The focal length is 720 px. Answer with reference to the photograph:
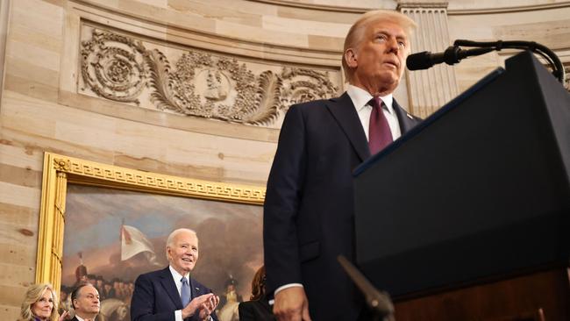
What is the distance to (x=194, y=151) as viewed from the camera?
7844mm

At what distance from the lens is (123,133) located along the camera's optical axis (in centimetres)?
749

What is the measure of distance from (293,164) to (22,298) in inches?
171

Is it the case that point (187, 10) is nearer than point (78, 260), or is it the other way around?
point (78, 260)

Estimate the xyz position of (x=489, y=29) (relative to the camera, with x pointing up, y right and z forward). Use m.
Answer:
(1.72, 2.69, 9.42)

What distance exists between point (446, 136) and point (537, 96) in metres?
0.28

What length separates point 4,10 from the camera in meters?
7.12

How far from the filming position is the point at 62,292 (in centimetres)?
649

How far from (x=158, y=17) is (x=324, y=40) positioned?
2.12 m

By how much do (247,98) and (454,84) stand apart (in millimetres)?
2560

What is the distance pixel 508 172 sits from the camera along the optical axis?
1.88m

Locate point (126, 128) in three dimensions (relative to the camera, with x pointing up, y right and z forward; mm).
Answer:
(337, -1664, 7547)

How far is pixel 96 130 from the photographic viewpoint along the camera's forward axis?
24.0 feet

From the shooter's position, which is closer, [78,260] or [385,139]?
[385,139]

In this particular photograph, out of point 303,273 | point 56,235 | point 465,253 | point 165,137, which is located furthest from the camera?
point 165,137

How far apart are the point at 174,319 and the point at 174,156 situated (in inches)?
105

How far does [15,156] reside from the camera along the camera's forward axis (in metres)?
6.62

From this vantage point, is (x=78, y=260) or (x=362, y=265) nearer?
(x=362, y=265)

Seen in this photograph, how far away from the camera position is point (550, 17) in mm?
9375

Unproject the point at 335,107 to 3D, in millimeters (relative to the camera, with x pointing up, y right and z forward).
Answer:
(221, 210, 2984)

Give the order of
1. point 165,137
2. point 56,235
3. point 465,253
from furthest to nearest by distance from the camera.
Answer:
1. point 165,137
2. point 56,235
3. point 465,253

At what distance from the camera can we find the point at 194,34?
27.5 ft

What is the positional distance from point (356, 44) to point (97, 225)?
14.6 feet
